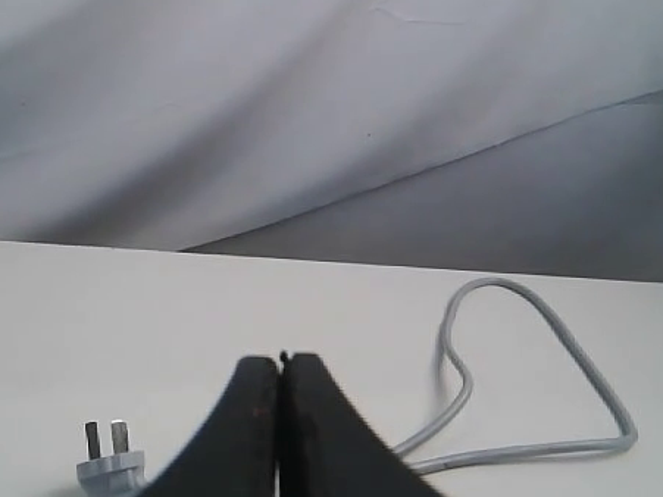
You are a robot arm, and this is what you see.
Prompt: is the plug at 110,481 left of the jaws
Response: Yes

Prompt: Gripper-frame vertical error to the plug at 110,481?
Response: Go 18 cm down.

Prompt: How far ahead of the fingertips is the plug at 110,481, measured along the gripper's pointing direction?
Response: Roughly 22 cm ahead of the tips.

